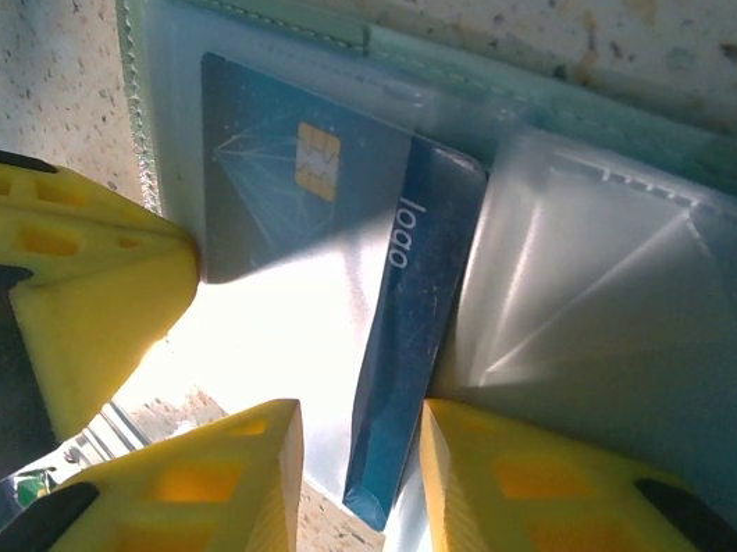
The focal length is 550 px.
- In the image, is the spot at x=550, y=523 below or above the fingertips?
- Below
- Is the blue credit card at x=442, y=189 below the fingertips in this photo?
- No
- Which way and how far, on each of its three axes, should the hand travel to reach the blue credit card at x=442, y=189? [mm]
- Right: 10 millimeters, up: 44 millimeters, back: 1 millimeter
